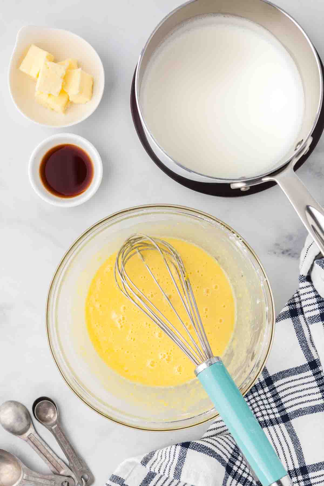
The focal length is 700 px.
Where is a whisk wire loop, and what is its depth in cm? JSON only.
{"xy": [179, 285], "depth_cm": 67.9}
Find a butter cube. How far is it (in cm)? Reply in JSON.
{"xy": [78, 85], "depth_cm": 66.1}
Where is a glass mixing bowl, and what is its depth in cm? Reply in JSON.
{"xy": [122, 389], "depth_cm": 68.2}
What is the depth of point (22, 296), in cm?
69.4
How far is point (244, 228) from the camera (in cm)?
69.6
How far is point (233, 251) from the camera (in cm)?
67.7
